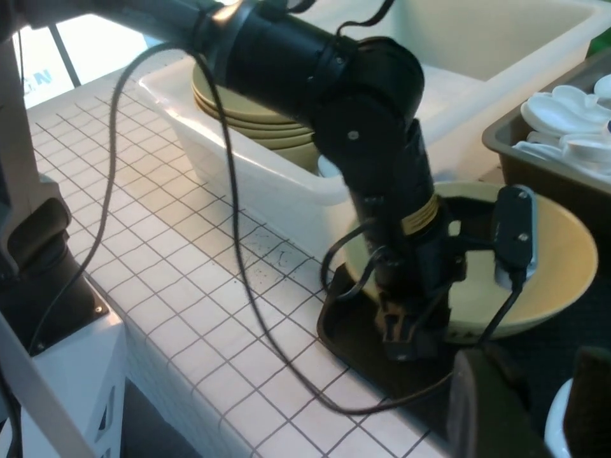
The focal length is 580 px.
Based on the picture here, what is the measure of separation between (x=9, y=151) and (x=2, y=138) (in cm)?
1.9

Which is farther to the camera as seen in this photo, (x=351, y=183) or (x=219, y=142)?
(x=219, y=142)

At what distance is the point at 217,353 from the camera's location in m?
0.593

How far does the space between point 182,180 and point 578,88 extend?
554mm

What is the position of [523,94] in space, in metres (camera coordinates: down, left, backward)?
(-0.158, -0.256, -0.680)

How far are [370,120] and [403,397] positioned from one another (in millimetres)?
273

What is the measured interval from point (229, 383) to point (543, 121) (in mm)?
446

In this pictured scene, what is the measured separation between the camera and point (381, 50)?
1.173ft

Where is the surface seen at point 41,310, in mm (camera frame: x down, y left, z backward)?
(85, 277, -612)

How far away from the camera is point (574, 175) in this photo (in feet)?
1.923

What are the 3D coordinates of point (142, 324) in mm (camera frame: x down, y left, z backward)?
(106, 180, -642)

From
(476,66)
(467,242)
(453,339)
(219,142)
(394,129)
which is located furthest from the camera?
(476,66)

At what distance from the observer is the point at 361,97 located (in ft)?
1.123

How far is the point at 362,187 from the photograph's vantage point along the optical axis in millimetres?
382

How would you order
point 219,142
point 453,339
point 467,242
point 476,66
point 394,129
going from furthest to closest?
point 476,66 > point 219,142 > point 453,339 > point 467,242 > point 394,129

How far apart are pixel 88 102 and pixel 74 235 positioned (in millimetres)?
424

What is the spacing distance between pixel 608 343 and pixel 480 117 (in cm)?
27.5

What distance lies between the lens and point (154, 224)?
2.573 ft

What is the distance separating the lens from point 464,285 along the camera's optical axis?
59.4 centimetres

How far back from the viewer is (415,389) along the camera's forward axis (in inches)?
20.28

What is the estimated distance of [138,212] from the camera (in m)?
0.812

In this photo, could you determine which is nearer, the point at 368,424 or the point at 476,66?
the point at 368,424
